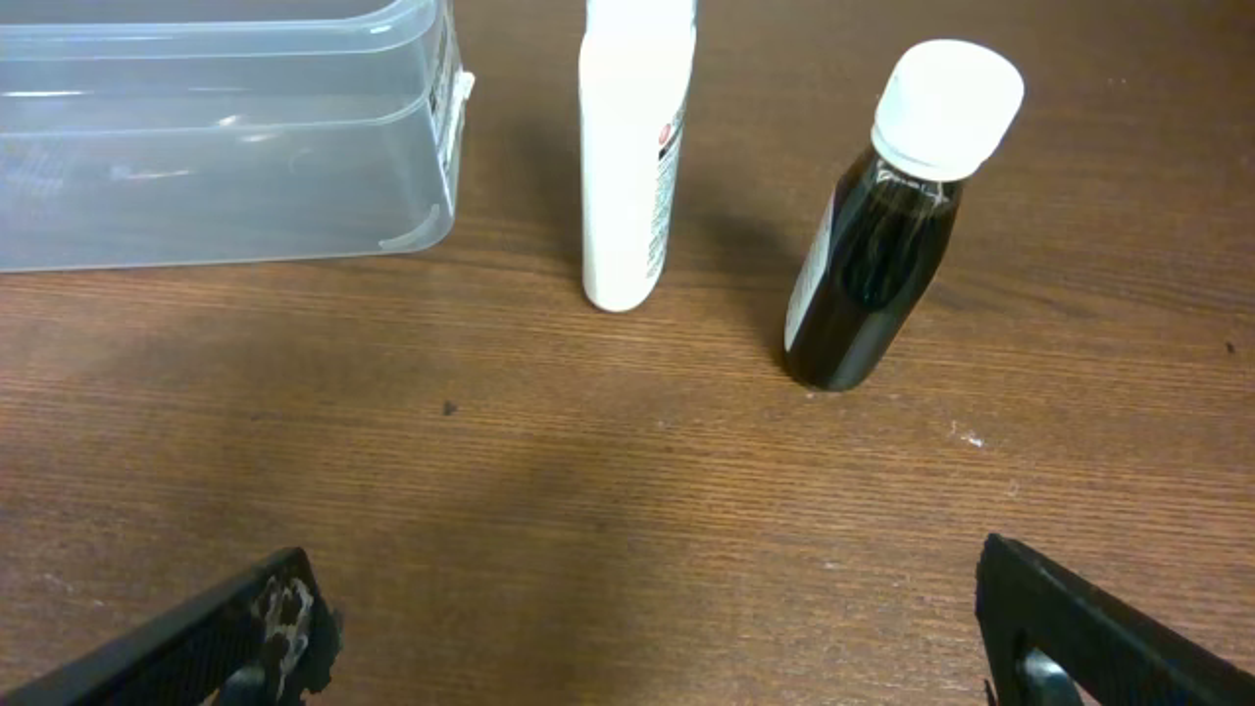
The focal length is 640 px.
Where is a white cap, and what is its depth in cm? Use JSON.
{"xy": [950, 108], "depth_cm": 14.9}
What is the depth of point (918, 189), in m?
0.163
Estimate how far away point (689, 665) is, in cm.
17.9
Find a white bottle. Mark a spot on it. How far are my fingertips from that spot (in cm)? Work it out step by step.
Where the fingertips would meet: pixel (620, 584), depth ≈ 9.5 cm
White bottle: pixel (638, 148), depth ≈ 18.4 cm
Forward = object depth − fingertip depth = 18.4 − 9.5 = 8.9 cm
Right of the fingertips ≈ 0.5 cm
Down from the fingertips ≈ -9.3 cm
Total distance = √(forward² + right² + down²) = √(8.9² + 0.5² + (-9.3)²) = 12.9 cm
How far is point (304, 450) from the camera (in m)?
0.213
